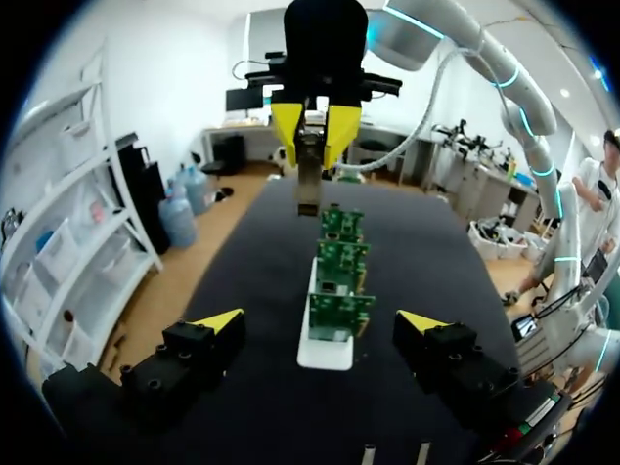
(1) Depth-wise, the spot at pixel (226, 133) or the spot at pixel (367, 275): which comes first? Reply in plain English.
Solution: Between the spot at pixel (367, 275) and the spot at pixel (226, 133), the nearer to the camera turns out to be the spot at pixel (367, 275).
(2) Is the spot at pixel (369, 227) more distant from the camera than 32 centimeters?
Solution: yes
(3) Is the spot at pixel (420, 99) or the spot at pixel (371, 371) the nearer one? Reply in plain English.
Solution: Measured from the camera, the closer of the spot at pixel (420, 99) and the spot at pixel (371, 371) is the spot at pixel (371, 371).
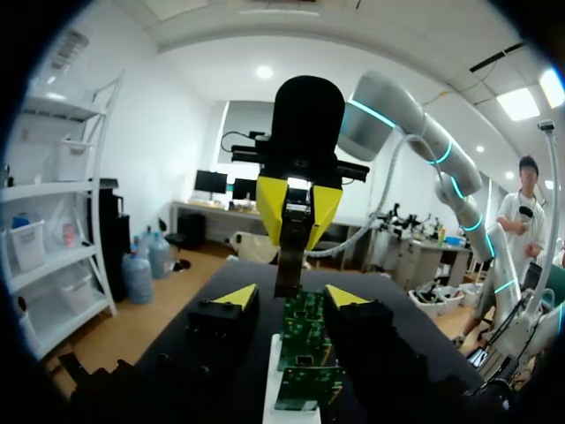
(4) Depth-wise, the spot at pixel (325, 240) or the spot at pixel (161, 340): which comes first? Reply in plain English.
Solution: Between the spot at pixel (161, 340) and the spot at pixel (325, 240), the nearer to the camera turns out to be the spot at pixel (161, 340).
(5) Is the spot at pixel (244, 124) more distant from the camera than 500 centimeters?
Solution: no
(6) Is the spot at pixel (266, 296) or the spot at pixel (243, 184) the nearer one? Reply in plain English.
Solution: Measured from the camera, the closer of the spot at pixel (266, 296) and the spot at pixel (243, 184) is the spot at pixel (266, 296).
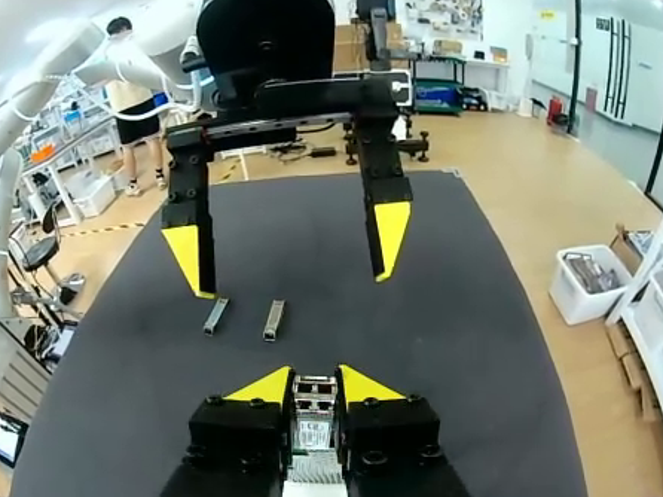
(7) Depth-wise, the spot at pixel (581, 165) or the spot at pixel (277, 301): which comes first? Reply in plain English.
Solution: Between the spot at pixel (277, 301) and the spot at pixel (581, 165), the nearer to the camera turns out to be the spot at pixel (277, 301).
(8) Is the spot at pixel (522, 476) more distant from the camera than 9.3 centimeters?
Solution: yes
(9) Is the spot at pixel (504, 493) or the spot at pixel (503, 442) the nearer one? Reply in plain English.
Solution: Measured from the camera, the closer of the spot at pixel (504, 493) and the spot at pixel (503, 442) is the spot at pixel (504, 493).
